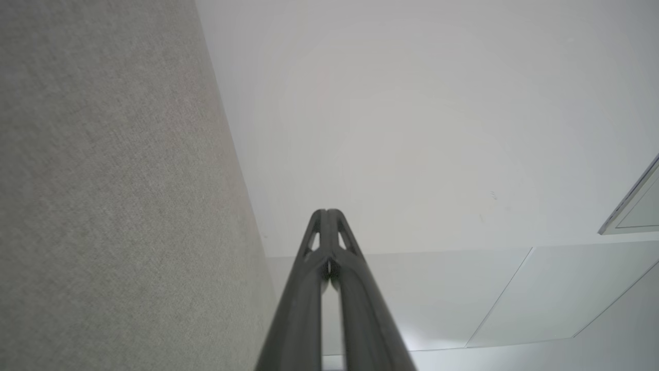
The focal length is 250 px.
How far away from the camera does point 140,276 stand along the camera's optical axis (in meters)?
0.185

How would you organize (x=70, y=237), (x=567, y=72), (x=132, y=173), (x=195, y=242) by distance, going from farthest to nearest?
1. (x=567, y=72)
2. (x=195, y=242)
3. (x=132, y=173)
4. (x=70, y=237)

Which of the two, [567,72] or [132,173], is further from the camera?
[567,72]

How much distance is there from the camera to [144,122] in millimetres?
198

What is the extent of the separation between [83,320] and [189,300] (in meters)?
0.108

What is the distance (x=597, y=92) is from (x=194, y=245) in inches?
28.35

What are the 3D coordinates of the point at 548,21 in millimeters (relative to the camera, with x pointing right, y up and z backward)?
(367, 259, -403)

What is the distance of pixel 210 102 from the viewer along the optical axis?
0.321 meters

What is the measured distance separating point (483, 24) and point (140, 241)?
0.561 metres

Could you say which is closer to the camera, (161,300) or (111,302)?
(111,302)

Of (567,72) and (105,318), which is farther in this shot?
(567,72)

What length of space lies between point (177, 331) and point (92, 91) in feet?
0.677

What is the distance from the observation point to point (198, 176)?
0.905 ft

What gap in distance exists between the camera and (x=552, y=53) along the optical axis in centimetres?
42.7

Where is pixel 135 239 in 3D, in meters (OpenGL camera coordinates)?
(-0.142, -0.046, -0.183)

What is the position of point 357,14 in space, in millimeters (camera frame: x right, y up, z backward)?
(49, 273, -422)

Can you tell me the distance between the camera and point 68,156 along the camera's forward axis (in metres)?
0.136

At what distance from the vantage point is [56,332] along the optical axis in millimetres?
126

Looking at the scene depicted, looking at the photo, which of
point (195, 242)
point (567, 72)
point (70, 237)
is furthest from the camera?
point (567, 72)

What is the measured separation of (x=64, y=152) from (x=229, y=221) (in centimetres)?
22.8

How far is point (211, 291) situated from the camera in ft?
0.932

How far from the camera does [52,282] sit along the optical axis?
12.6 centimetres

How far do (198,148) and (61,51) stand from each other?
0.503 feet
